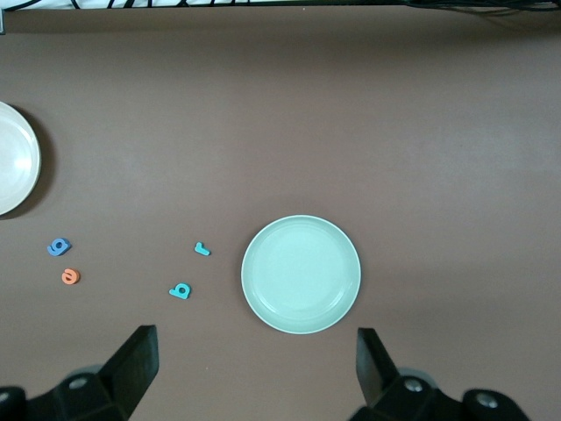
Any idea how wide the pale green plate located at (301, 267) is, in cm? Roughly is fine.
20 cm
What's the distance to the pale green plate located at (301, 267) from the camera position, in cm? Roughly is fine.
58 cm
